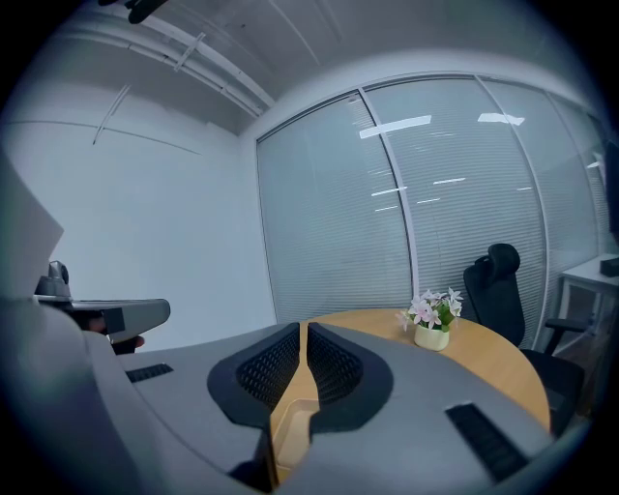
- How far apart are pixel 354,205 and pixel 244,316 in real space, point to point?
- Estimated: 118.7 cm.
- Calculate the distance from pixel 257,145 to pixel 288,182.
- roughly 61.5 cm
- What is the Euclidean distance between pixel 295,176 and pixel 295,237?
- Somewhere around 47.5 cm.
- Pixel 244,316 vs pixel 354,205: is the first one nearer the camera? Write 1 for yes and 0 for no.
- 0
- Distance of pixel 288,182 from the lens?
- I'd say 108.3 cm.
- Quick one: depth of pixel 233,215?
- It's roughly 119.4 cm from the lens.
- Range to pixel 295,237?
- Around 108.2 cm.
- What's the depth of pixel 295,176 in this frame?
- I'd say 105.5 cm.
